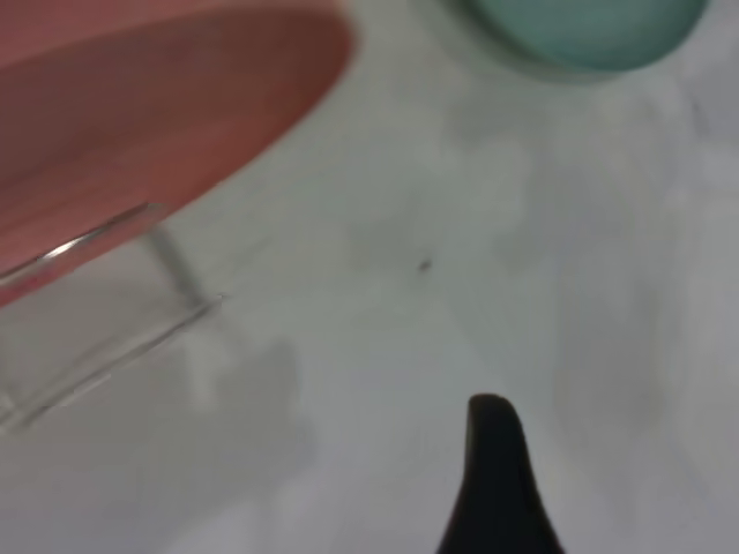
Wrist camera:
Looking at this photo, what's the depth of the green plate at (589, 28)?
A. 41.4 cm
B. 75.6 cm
A.
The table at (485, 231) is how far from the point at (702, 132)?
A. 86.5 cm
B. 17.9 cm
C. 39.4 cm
B.
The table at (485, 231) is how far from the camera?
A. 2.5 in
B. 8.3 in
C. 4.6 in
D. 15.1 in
D.
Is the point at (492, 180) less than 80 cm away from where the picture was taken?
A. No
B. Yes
B.
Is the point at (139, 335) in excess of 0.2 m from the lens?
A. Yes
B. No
A.
